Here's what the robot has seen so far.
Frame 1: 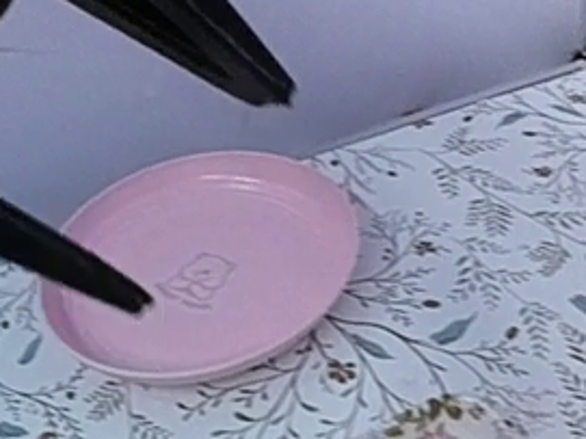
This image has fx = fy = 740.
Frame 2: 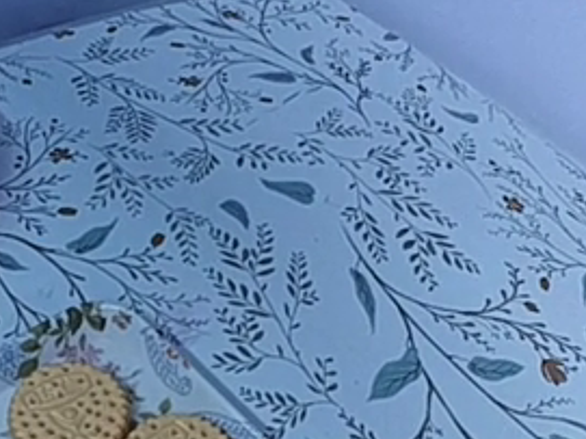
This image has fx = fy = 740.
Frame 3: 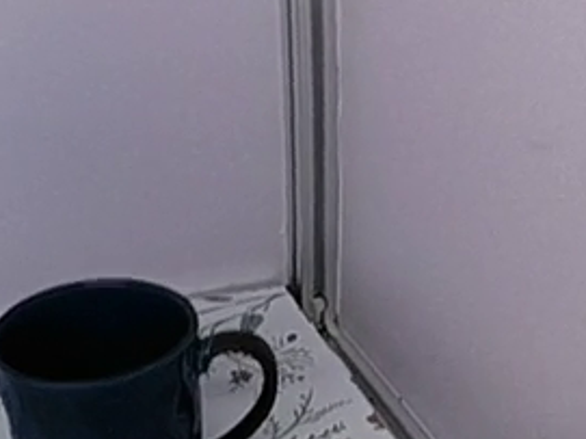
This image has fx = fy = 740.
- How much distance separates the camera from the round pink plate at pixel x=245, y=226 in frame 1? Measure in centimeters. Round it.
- 48 centimetres
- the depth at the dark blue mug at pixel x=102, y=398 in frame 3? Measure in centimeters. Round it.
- 26 centimetres
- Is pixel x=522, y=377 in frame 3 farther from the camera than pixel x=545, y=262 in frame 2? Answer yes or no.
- No
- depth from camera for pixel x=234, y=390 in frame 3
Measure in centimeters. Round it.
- 40 centimetres
